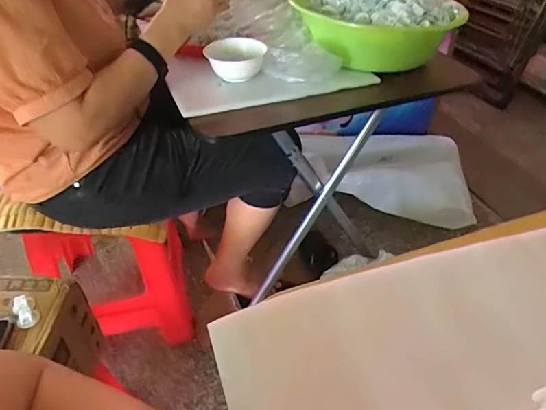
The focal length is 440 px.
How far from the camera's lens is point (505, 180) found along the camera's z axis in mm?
2172

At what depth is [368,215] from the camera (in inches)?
60.97

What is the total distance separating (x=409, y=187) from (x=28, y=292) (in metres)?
1.155

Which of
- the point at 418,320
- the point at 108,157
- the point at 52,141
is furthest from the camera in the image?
the point at 108,157

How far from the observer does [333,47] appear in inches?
32.06

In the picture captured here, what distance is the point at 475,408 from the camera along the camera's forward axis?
0.382 m

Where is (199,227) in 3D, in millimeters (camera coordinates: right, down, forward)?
(-228, 71, 1375)

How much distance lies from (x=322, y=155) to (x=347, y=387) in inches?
43.43

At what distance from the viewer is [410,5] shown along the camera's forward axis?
80.3cm

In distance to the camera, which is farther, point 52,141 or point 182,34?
point 182,34

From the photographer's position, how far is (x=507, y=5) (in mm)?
1980

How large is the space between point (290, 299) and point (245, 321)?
43mm

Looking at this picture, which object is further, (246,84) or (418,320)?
(246,84)

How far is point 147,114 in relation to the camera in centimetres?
79.1

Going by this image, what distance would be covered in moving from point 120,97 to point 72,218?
10.80 inches

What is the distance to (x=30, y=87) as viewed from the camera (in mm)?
615

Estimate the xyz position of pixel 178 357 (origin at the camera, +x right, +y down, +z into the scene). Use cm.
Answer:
(-24.9, 40.2, 116.7)

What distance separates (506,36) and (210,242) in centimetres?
171.1

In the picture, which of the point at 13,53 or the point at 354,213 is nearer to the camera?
the point at 13,53

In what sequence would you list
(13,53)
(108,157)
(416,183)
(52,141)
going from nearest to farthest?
(13,53) → (52,141) → (108,157) → (416,183)

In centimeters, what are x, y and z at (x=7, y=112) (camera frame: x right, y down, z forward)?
(-39.5, -13.8, 65.6)

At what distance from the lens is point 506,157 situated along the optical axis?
85.71 inches

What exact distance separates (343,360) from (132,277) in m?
1.225
